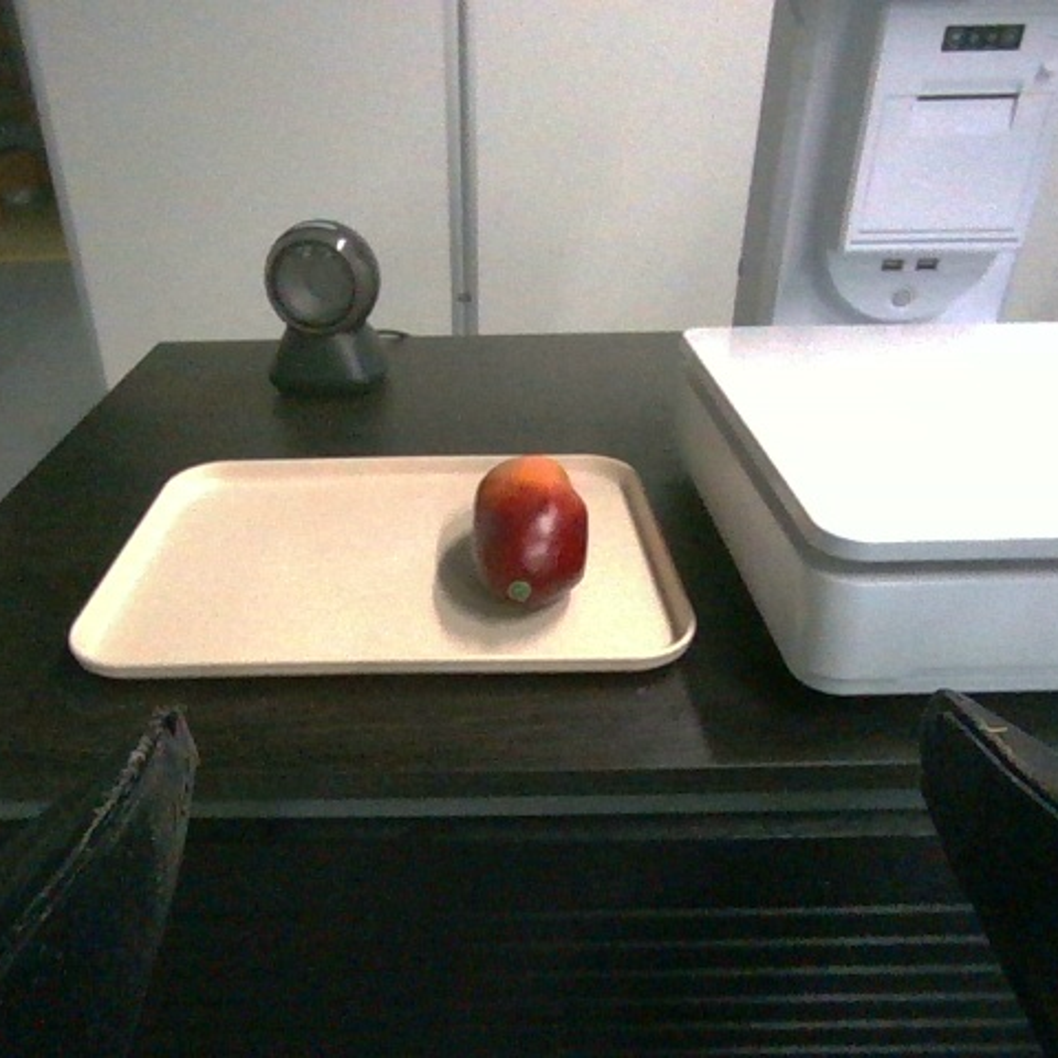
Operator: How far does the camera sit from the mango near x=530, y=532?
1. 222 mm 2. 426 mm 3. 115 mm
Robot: 2. 426 mm
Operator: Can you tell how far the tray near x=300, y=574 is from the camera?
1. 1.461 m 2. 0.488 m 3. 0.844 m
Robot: 2. 0.488 m
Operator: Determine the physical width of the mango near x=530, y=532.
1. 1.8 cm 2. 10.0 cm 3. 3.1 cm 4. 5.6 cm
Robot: 4. 5.6 cm
